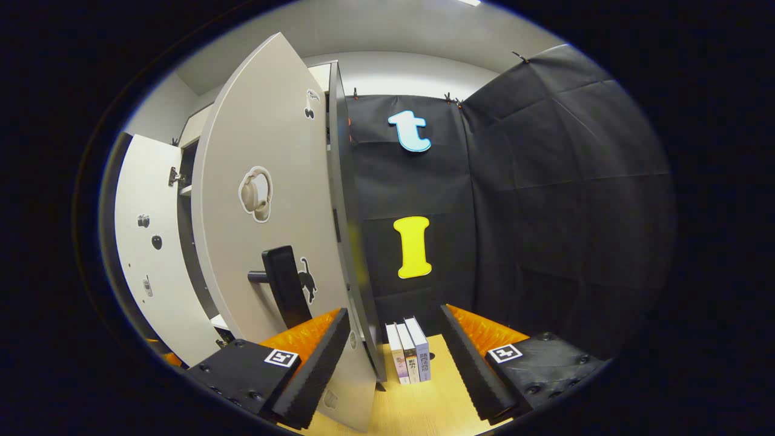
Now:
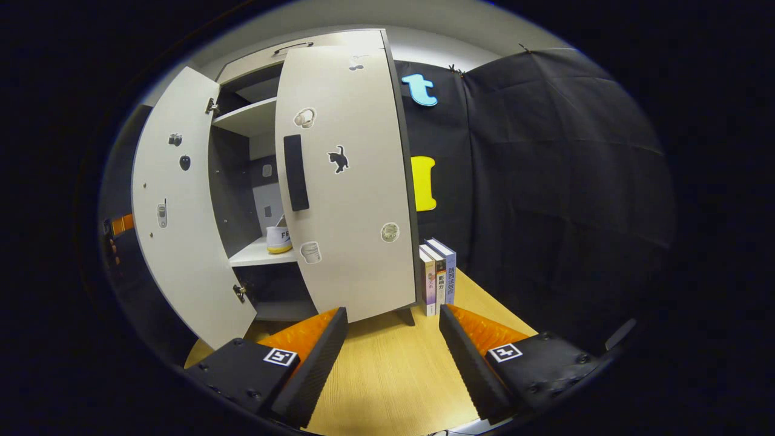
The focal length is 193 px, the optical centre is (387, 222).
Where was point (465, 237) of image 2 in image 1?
[466, 302]
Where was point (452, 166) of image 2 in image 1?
[450, 224]
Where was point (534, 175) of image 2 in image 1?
[546, 229]
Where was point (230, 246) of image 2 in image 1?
[210, 309]
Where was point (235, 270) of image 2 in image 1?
[216, 329]
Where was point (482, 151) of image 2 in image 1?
[485, 200]
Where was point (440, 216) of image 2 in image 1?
[437, 280]
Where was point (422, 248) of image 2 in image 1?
[397, 330]
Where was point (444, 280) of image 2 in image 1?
[415, 362]
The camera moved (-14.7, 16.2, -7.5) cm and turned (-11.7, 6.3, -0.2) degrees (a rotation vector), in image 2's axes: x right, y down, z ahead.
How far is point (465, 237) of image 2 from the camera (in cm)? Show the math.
Same point in image 1: (466, 302)
Lens distortion: too large to triangulate
Estimated depth ≈ 107.8 cm
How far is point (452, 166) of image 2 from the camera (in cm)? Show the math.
Same point in image 1: (450, 224)
Lens distortion: too large to triangulate
Estimated depth ≈ 93.8 cm
